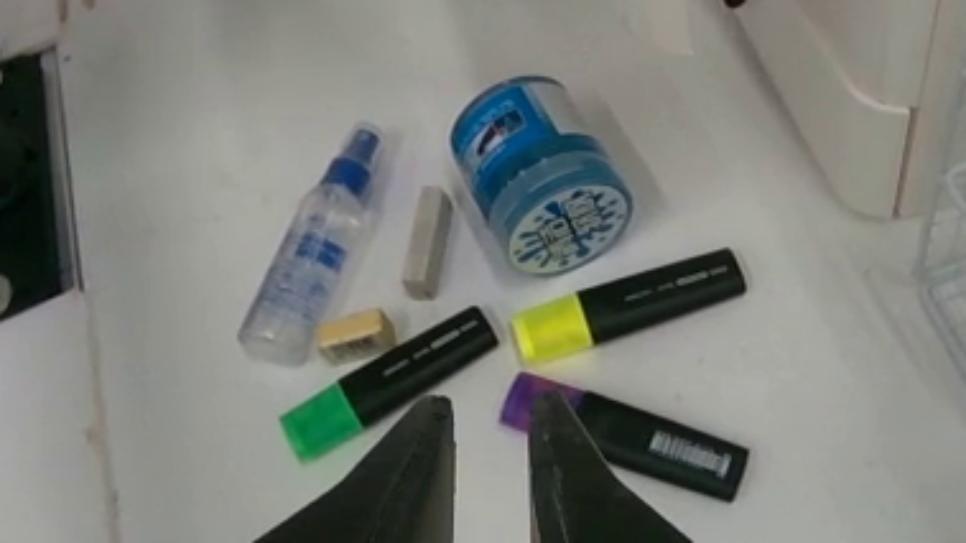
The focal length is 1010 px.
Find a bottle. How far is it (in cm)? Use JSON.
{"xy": [309, 248], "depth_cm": 49.1}
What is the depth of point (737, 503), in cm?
40.7
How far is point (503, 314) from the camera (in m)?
0.475
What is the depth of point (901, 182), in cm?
42.7
